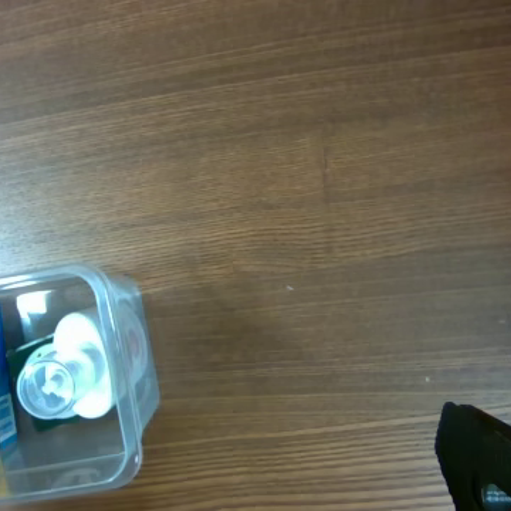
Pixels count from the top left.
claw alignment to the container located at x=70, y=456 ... left by 13 centimeters; down by 23 centimeters
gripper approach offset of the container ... 19 centimeters
